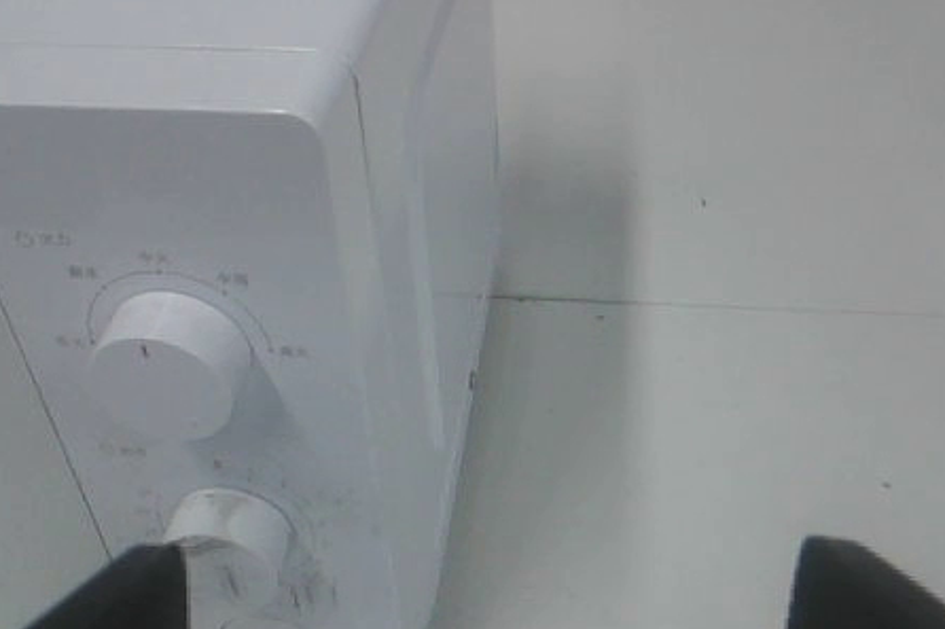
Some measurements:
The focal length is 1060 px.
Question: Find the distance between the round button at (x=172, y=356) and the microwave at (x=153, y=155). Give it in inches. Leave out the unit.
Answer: 1.9

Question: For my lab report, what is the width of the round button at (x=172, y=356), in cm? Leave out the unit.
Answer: 3.6

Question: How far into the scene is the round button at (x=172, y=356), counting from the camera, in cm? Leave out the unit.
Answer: 25.8

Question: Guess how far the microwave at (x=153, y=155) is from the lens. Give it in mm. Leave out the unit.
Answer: 241

